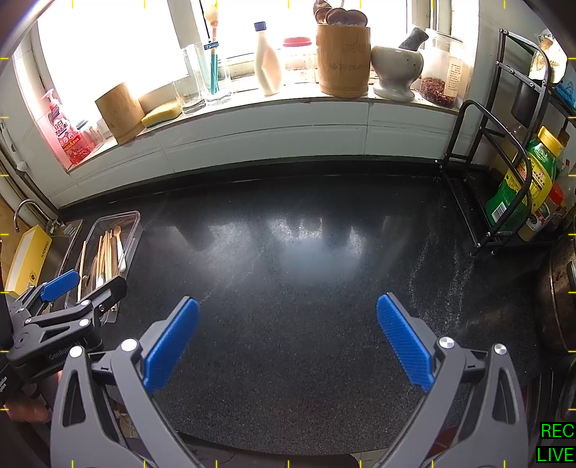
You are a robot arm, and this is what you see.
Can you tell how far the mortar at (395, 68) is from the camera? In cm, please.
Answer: 26.5
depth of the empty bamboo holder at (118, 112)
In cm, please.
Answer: 32.0
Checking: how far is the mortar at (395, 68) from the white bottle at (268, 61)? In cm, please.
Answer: 22.6
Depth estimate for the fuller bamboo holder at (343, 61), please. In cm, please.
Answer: 27.1
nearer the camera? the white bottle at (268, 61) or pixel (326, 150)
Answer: white bottle at (268, 61)
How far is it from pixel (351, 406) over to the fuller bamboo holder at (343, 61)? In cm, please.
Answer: 52.2
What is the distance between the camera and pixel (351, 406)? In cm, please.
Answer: 22.6
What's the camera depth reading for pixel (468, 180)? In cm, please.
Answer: 38.2
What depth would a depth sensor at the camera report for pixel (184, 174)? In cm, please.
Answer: 48.1
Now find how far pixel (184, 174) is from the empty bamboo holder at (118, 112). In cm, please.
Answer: 23.7
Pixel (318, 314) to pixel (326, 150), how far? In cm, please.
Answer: 32.2
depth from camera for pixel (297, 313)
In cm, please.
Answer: 31.4
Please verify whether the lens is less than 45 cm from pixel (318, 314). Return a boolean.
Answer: true
